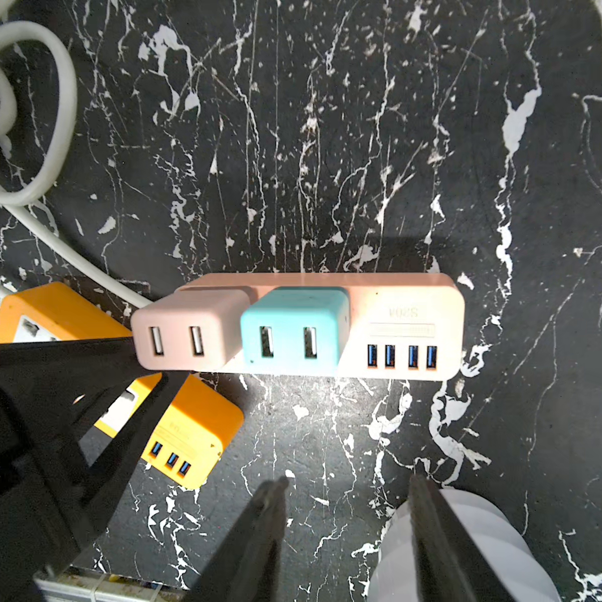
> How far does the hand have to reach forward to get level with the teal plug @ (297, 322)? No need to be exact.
About 0.06 m, forward only.
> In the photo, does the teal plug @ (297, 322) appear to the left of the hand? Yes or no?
yes
